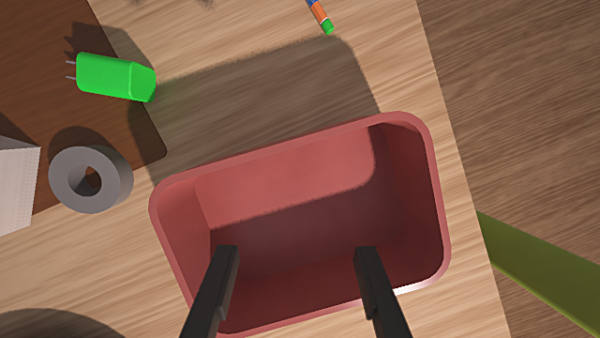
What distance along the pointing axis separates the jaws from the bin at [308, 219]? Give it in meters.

0.122

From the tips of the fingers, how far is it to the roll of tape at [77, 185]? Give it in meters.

0.259

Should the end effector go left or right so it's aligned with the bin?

right

